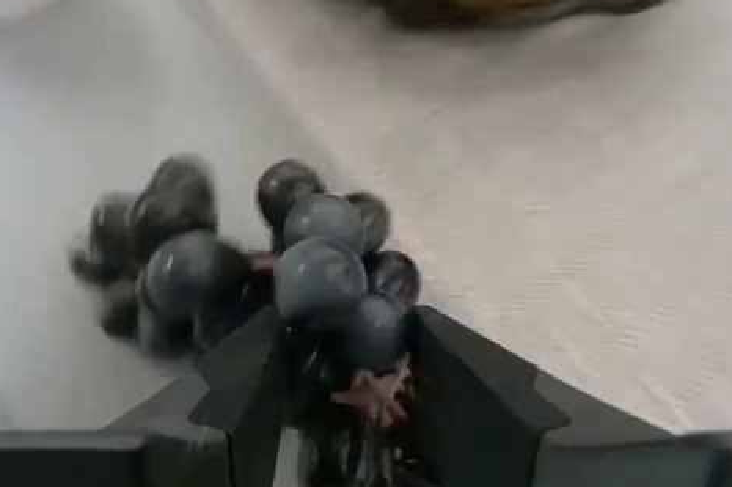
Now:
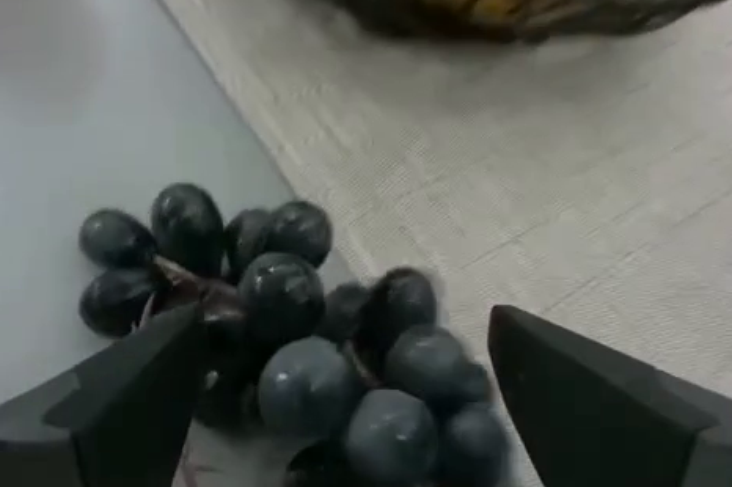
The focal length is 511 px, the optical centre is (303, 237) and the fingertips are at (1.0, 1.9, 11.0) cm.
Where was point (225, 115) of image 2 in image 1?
[278, 114]
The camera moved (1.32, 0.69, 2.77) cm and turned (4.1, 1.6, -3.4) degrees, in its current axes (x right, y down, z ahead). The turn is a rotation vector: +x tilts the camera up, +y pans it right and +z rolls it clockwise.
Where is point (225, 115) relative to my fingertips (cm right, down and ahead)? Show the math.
In image 1: (278, 114)
Lens distortion: small
Without the rotation = (278, 114) rotated by (-4.1, -1.6, 3.4) degrees = (270, 150)
Shift in x = 270 − 225 = 45 px
Pixels from centre = 270 − 303 = -33 px
Depth = (focal length × move right − pixels from centre × move ahead) ÷ shift = (511 × 1.32 − (-33) × 2.77) ÷ 45 = (674.52 − (-91.41)) ÷ 45 = 765.93 ÷ 45 = 17.0 cm
Right of the camera = (x − centre x) × depth ÷ focal length = (225 − 303) × 17.0 ÷ 511 = -2.6 cm
Down from the camera = (y − centre y) × depth ÷ focal length = (115 − 237) × 17.0 ÷ 511 = -4.1 cm
Offset = (right, down, depth) − fingertips = (-2.6, -4.1, 17.0) − (1.0, 1.9, 11.0) = (-3.6, -6.0, 6.0) cm
Would the fingertips close on that exact spot? no
